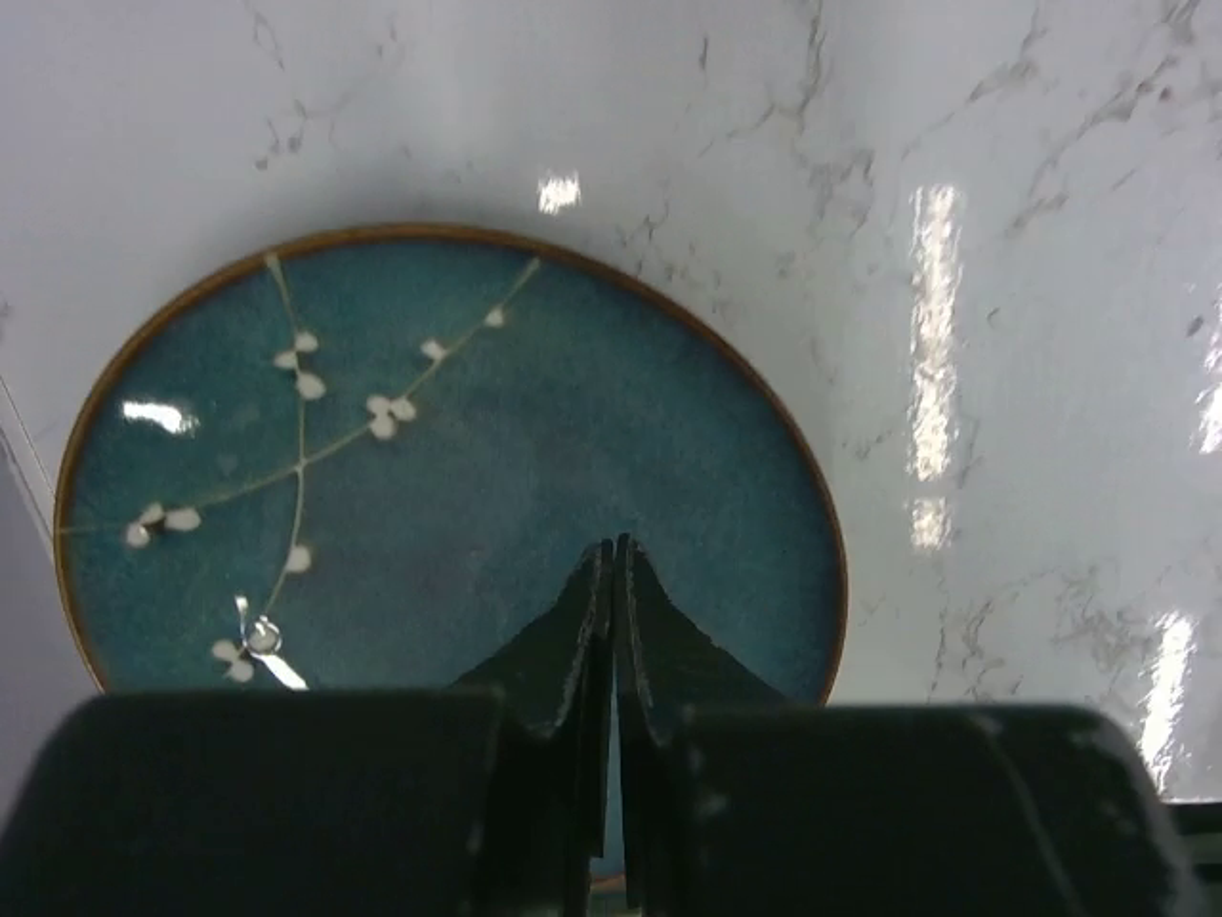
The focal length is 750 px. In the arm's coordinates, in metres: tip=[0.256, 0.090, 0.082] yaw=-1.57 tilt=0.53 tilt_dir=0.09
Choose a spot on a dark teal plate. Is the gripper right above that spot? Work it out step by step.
Dark teal plate: pixel (442, 480)
Spot straight below the gripper: (626, 457)
Error right in the image ≈ -0.053 m
Error up in the image ≈ -0.010 m
Image right, in the arm's axes = (cos(yaw), sin(yaw)) = (cos(-1.57), sin(-1.57)) = (0.001, -1.000)
Image up, in the arm's axes = (-sin(yaw), cos(yaw)) = (1.000, 0.001)
Move = error right × image right + error up × image up = -0.053 × (0.001, -1.000) + (-0.010) × (1.000, 0.001) = (-0.010, 0.053) m
New position = tip + move = (0.256, 0.090) + (-0.010, 0.053) = (0.246, 0.143) m
Length of the move = √((-0.010)² + 0.053²) = 0.054 m
Lined up (within 0.02 m)? 0.054 ≥ 0.02, so no
